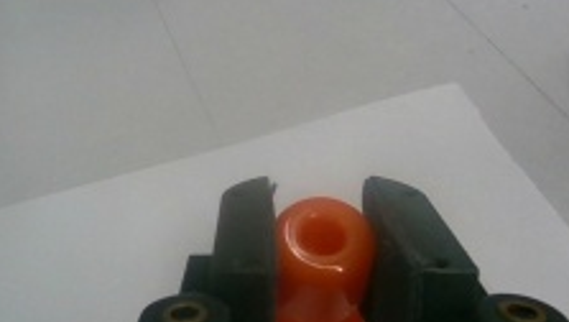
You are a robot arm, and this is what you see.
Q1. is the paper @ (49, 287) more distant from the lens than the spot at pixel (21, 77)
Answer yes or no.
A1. No

